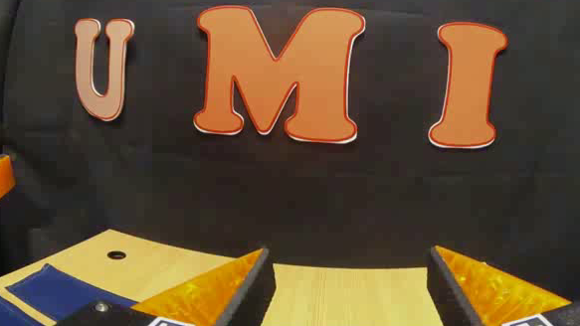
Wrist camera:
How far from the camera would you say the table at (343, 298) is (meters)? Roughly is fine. Around 0.64 meters.
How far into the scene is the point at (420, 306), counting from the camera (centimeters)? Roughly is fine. Looks like 58 centimeters.
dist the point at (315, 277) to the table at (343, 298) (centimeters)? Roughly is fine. About 11 centimeters, straight-line.
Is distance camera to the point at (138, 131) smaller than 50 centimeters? No.
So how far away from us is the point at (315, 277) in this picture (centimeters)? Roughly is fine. Around 73 centimeters.
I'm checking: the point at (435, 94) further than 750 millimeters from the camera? No.
